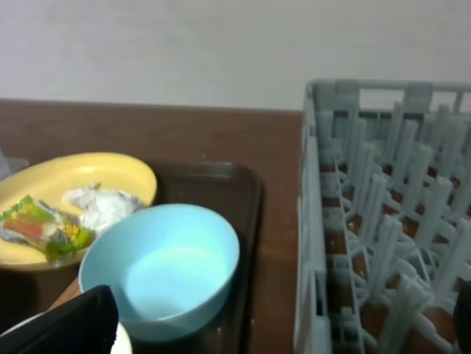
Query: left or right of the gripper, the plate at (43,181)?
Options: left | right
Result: left
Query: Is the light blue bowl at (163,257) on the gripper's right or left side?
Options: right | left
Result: left
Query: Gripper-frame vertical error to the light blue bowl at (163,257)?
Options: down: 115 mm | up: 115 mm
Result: down: 115 mm
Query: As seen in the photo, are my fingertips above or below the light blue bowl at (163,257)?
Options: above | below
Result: below
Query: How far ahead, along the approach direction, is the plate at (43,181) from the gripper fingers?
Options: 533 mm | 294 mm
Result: 294 mm
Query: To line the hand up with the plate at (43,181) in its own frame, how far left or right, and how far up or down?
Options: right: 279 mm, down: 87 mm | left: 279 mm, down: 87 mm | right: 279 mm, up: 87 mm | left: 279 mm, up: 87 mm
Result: left: 279 mm, down: 87 mm
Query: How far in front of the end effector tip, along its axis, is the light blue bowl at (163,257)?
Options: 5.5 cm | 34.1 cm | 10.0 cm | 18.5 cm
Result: 18.5 cm
